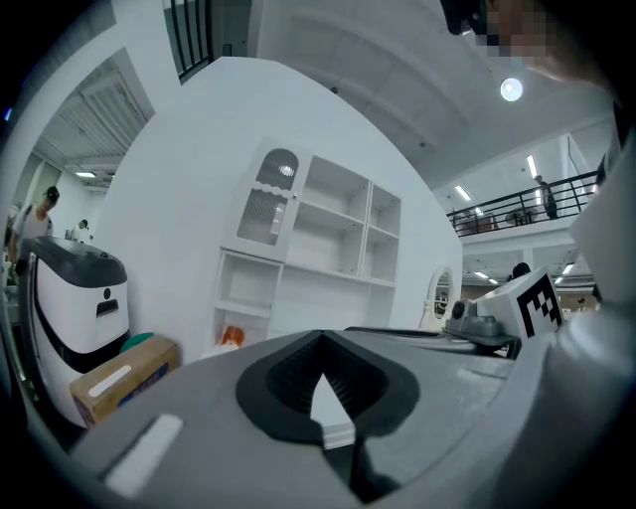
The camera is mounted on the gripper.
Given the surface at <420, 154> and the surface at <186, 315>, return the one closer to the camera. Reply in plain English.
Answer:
Looks like the surface at <186, 315>.
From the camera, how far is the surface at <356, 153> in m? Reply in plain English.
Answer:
Maybe 1.15 meters.
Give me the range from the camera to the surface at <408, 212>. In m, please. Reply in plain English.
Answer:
The surface at <408, 212> sits about 1.29 meters away.
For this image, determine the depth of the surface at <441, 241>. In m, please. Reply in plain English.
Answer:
Looks like 1.46 meters.
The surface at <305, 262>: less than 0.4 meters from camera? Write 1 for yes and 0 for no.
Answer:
0
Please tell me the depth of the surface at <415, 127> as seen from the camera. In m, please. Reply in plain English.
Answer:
That's 3.00 meters.
